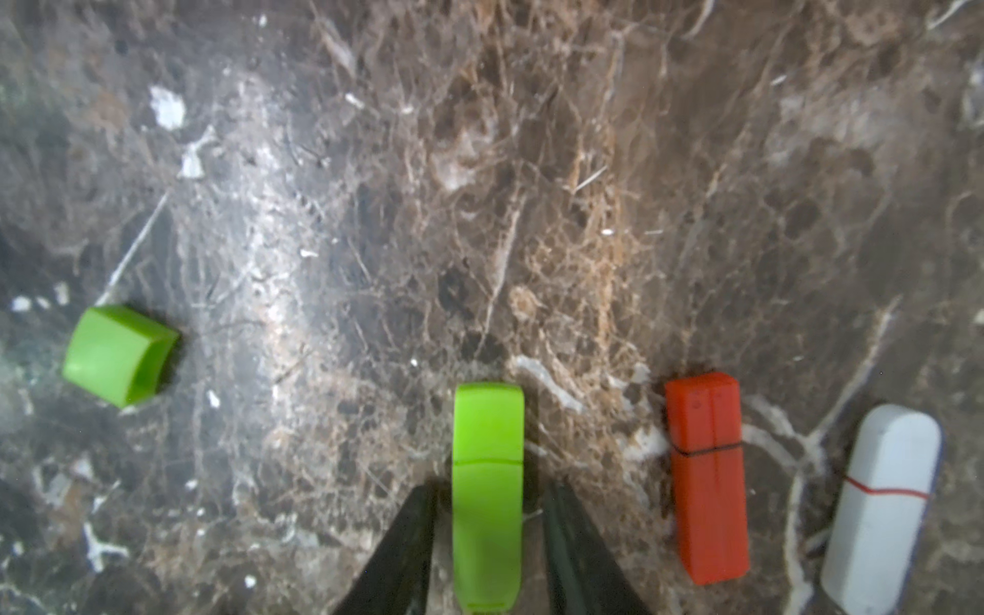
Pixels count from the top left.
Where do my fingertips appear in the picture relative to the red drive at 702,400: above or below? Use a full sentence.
In the picture, the fingertips are below the red drive at 702,400.
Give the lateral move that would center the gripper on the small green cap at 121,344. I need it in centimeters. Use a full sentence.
Centering the tool tip on the small green cap at 121,344 calls for a sideways translation of 8.9 cm to the left.
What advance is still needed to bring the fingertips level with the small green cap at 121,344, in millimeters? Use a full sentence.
The along-axis distance from the fingertips to the small green cap at 121,344 works out to 6 mm.
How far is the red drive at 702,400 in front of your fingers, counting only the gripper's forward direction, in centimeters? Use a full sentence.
Moving straight along its axis, the tool tip reaches the level of the red drive at 702,400 after 0.8 cm.
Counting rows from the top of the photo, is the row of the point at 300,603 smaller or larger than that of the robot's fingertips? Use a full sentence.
The row number is larger for the point at 300,603.
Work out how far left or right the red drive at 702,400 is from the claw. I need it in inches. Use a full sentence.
The TCP must translate sideways to align with the red drive at 702,400, by 2.1 in to the right.
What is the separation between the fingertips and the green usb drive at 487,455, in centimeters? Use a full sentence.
The green usb drive at 487,455 lies roughly 1.7 cm from the fingertips.
